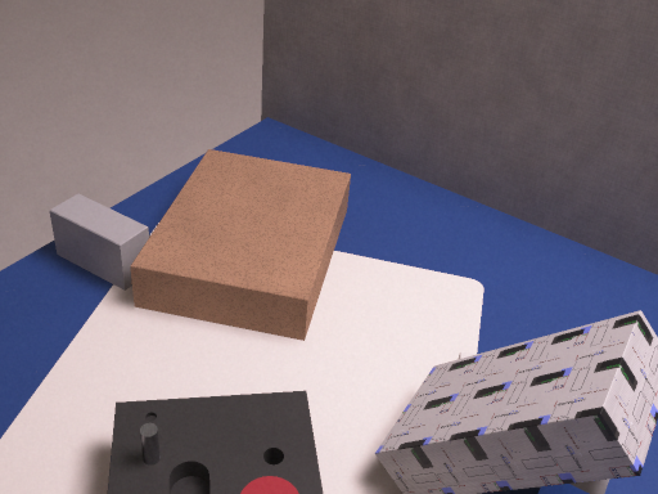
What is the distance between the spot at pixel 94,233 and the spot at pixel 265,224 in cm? 17 centimetres
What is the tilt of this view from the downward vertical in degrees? 53°
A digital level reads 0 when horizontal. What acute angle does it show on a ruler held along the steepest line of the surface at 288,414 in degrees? 0°
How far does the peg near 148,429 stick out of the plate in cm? 3 centimetres
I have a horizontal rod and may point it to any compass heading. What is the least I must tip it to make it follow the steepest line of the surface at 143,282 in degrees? 90°
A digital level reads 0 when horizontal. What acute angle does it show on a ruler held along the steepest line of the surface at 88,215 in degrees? 0°
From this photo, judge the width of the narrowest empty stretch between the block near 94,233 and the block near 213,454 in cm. 19 centimetres
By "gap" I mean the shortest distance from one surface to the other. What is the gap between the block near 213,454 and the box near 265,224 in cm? 11 centimetres
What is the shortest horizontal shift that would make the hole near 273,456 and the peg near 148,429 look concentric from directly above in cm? 9 centimetres
